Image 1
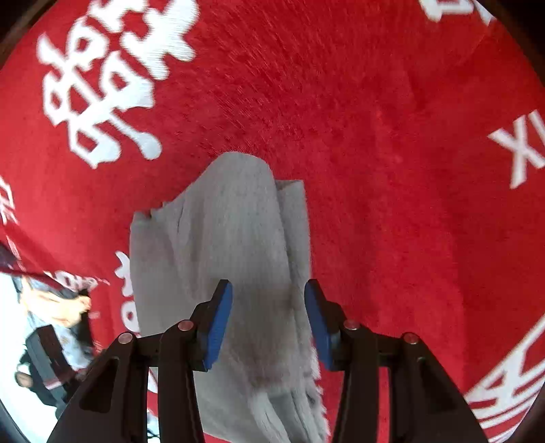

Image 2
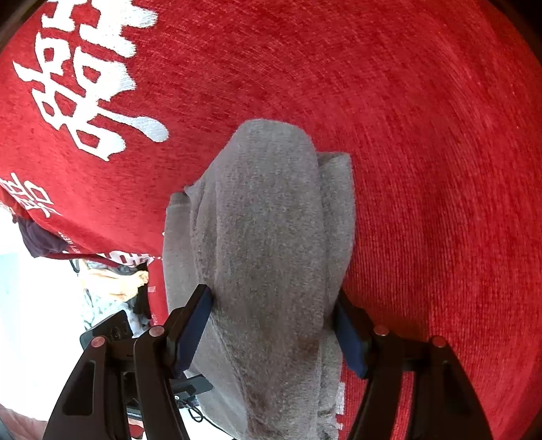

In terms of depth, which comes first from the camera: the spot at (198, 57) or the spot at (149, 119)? Of the spot at (198, 57) and the spot at (149, 119), the one in front from the camera's view is the spot at (198, 57).
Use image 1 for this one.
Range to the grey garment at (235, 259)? From where the picture was taken, the grey garment at (235, 259) is about 136 mm away.
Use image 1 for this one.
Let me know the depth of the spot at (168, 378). The camera sees the spot at (168, 378) at a depth of 51 mm.
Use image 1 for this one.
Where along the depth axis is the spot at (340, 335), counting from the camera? The z-distance from the camera to the spot at (340, 335) is 74 mm.
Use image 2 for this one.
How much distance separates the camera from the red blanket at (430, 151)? Relative to the camera, the red blanket at (430, 151) sits at a depth of 69 mm.
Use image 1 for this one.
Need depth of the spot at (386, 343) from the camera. By my estimate, the spot at (386, 343) is 70 mm from the camera.
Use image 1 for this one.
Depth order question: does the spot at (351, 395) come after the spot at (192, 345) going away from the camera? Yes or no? no
